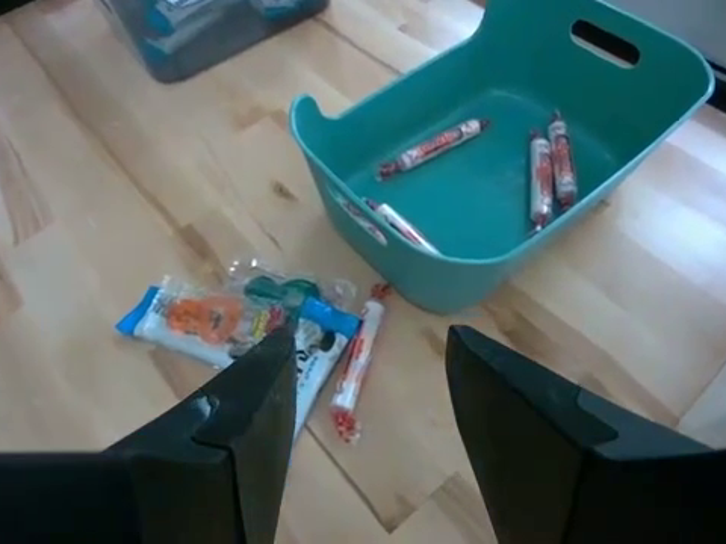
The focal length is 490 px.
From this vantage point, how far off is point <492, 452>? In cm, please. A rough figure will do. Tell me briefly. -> Looking through the camera, point <492, 452> is about 9 cm away.
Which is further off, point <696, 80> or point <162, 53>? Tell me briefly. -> Of point <696, 80> and point <162, 53>, the more remote from the camera is point <162, 53>.
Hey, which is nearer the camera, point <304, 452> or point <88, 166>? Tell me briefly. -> Between point <304, 452> and point <88, 166>, the one closer to the camera is point <304, 452>.
